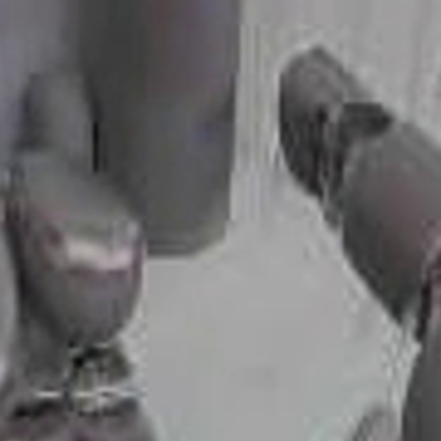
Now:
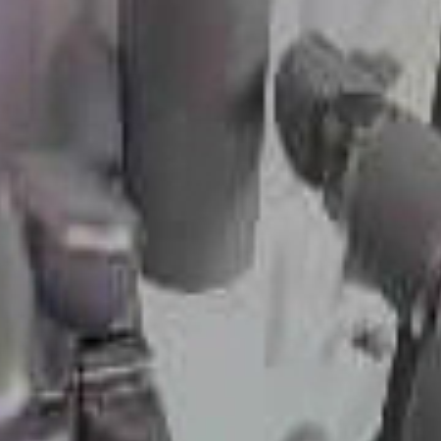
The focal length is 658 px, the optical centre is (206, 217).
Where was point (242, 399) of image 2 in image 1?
[327, 366]
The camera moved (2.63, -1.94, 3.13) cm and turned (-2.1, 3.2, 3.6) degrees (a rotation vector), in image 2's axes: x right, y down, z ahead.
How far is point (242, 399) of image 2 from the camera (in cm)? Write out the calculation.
In image 1: (327, 366)
Lens distortion: too large to triangulate
Depth by eye ~ 26.4 cm
